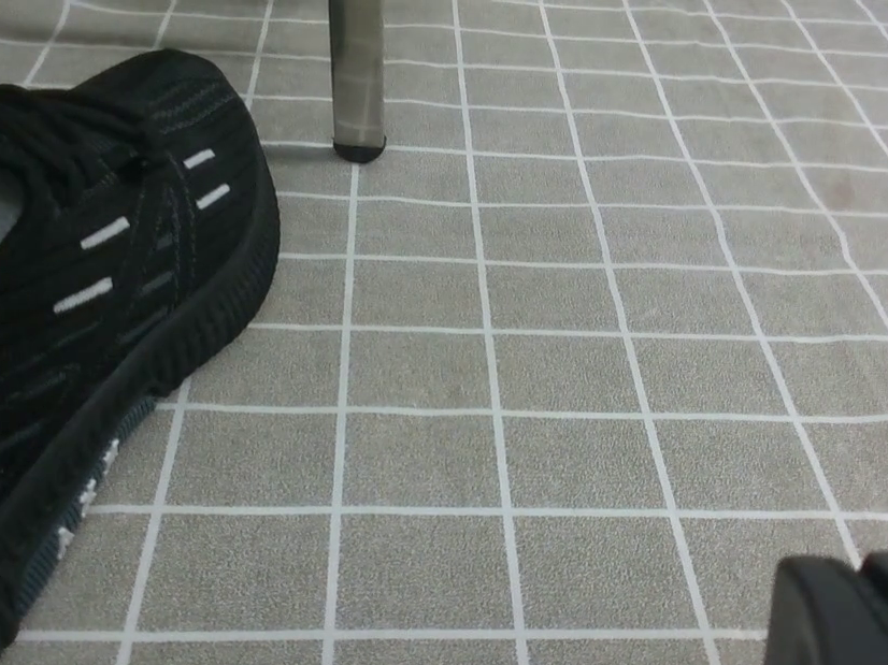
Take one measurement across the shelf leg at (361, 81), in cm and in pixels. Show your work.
True span ≈ 2.0 cm
Edges: (331, 82), (383, 81)
Span in pixels = √((383 − 331)² + (82 − 81)²) = 52 px
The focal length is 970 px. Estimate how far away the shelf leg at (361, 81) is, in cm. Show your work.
Distance = focal length × true span / span in pixels = 970 × 2.0 / 52 = 37.3 cm
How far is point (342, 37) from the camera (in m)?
0.367
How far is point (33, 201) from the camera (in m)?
0.220
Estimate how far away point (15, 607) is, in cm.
22.6
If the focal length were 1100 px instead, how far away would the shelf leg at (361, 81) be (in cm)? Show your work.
Distance = focal length × true span / span in pixels = 1100 × 2.0 / 52 = 42.3 cm
